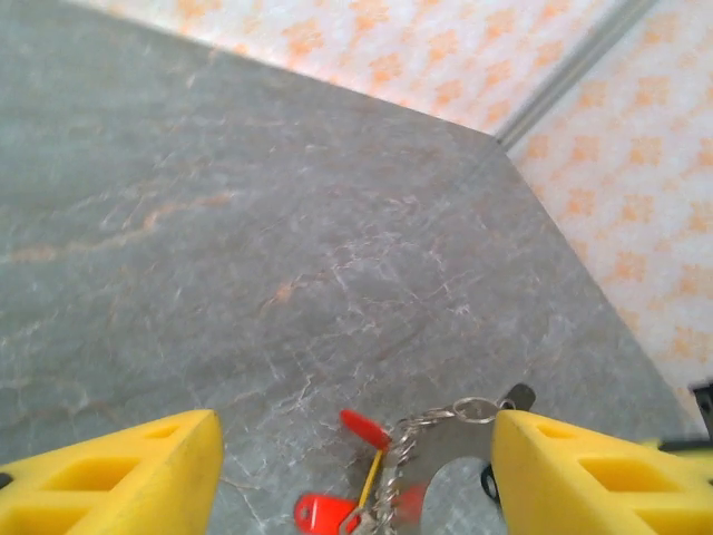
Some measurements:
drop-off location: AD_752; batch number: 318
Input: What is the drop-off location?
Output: AD_752
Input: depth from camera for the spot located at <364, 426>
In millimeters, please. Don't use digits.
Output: three hundred nine millimetres
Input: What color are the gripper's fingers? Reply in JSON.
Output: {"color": "yellow"}
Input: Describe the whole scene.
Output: The view looks past two gripper fingers at a grey veined surface that meets pale patterned walls at a corner. Near the bottom, between the fingers, lie a silver chain with a ring, red pieces and a thin stick-like part. Some dark objects are partly visible at the right.
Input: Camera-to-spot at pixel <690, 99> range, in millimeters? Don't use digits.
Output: six hundred fifty-seven millimetres
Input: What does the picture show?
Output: A robot gripper is held above a grey, marble-like surface with a metal chain and some red pieces on it.
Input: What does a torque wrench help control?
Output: How tightly a fastener is turned
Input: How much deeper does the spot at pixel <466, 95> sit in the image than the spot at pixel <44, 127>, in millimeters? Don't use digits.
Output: four hundred thirty-nine millimetres
